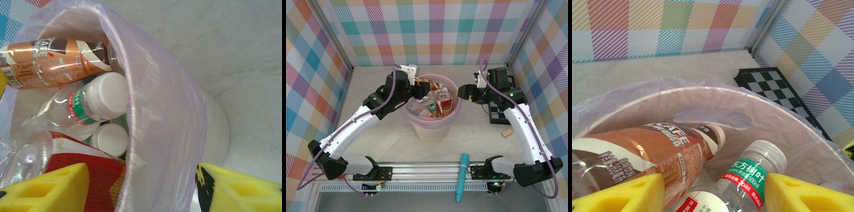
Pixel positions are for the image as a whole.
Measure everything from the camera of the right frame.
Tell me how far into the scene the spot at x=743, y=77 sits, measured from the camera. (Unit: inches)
25.5 inches
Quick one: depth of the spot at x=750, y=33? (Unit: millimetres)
813 millimetres
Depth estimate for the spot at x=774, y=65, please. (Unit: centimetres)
83.0 centimetres
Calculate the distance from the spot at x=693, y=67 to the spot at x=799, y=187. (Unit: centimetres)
60.6 centimetres
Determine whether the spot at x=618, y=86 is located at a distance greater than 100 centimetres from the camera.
no
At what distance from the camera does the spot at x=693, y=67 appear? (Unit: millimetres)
654 millimetres
